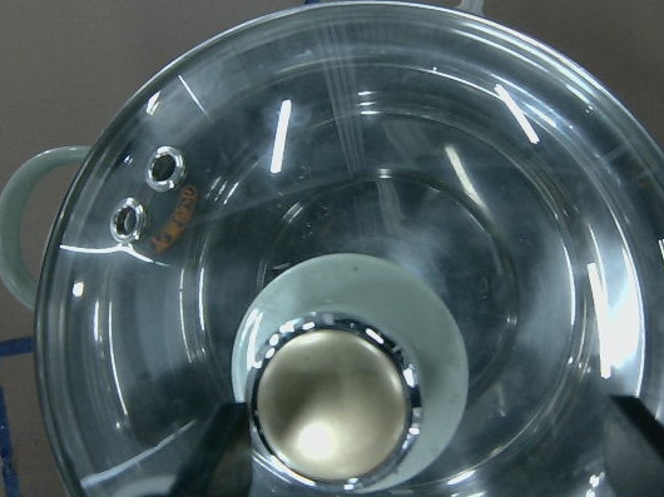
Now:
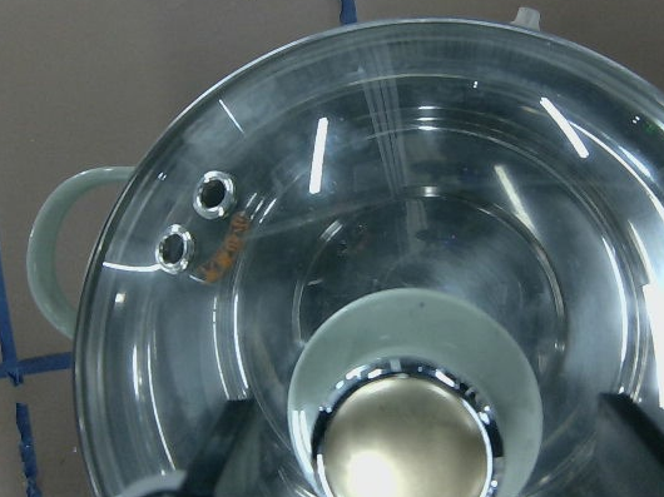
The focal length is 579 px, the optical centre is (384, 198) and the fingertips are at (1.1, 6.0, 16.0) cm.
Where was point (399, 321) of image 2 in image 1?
[334, 282]
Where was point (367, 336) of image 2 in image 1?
[304, 295]
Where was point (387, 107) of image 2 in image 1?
[346, 89]
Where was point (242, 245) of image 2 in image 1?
[205, 224]
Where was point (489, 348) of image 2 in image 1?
[418, 309]
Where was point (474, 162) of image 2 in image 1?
[429, 144]
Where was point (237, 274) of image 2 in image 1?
[201, 254]
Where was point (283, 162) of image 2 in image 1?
[243, 142]
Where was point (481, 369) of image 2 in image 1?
[410, 328]
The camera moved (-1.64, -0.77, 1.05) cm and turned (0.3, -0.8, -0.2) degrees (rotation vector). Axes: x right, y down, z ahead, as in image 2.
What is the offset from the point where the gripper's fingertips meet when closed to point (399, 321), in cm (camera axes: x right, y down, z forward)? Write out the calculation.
Same point in image 1: (334, 282)
Lens distortion: small
Without the rotation = (334, 282) rotated by (-0.3, 0.8, 0.2) degrees = (342, 285)
Shift in x = 342 - 399 = -57 px
Pixels from centre = 342 - 384 = -42 px
Depth = (focal length × move right - pixels from centre × move ahead) / shift = (579 × (-1.64) - (-42) × 1.05) / (-57) = (-949.56 - (-44.1)) / (-57) = -905.46 / (-57) = 15.9 cm
Right of the camera = (x - centre x) × depth / focal length = (399 - 384) × 15.9 / 579 = 0.4 cm
Down from the camera = (y - centre y) × depth / focal length = (321 - 198) × 15.9 / 579 = 3.4 cm
From the fingertips = (right, down, depth) - fingertips = (0.4, 3.4, 15.9) - (1.1, 6.0, 16.0) = (-0.7, -2.6, -0.1) cm
Is that point where the fingertips would close? no
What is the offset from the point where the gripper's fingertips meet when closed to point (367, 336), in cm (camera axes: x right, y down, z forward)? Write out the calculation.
Same point in image 1: (304, 295)
Lens distortion: small
Without the rotation = (304, 295) rotated by (-0.3, 0.8, 0.2) degrees = (312, 298)
Shift in x = 312 - 367 = -55 px
Pixels from centre = 312 - 384 = -72 px
Depth = (focal length × move right - pixels from centre × move ahead) / shift = (579 × (-1.64) - (-72) × 1.05) / (-55) = (-949.56 - (-75.6)) / (-55) = -873.96 / (-55) = 15.9 cm
Right of the camera = (x - centre x) × depth / focal length = (367 - 384) × 15.9 / 579 = -0.5 cm
Down from the camera = (y - centre y) × depth / focal length = (336 - 198) × 15.9 / 579 = 3.8 cm
From the fingertips = (right, down, depth) - fingertips = (-0.5, 3.8, 15.9) - (1.1, 6.0, 16.0) = (-1.6, -2.2, -0.1) cm
Is that point where the fingertips would close? no
